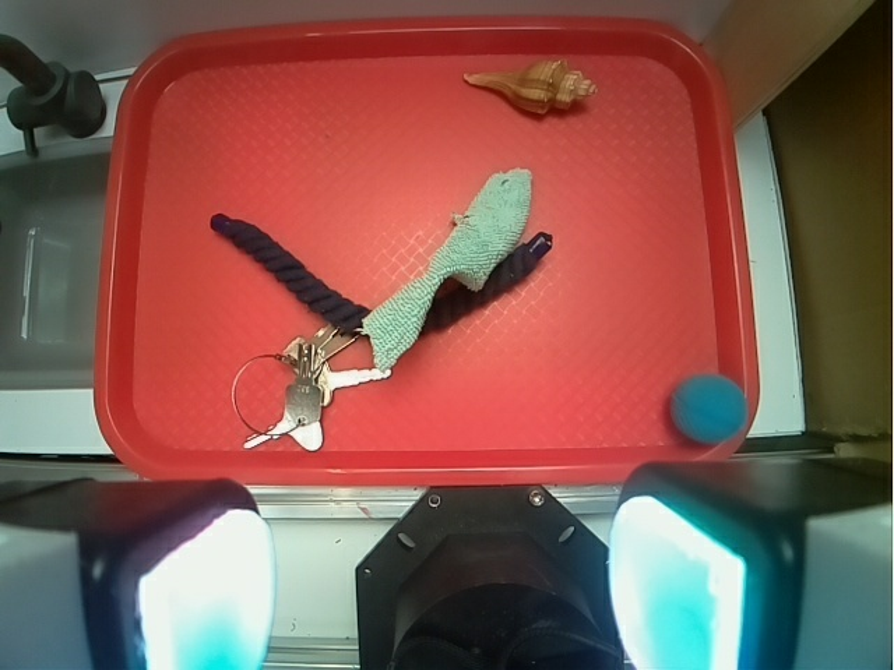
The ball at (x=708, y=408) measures 4.2 cm across.
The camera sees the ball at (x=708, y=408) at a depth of 25.9 cm.
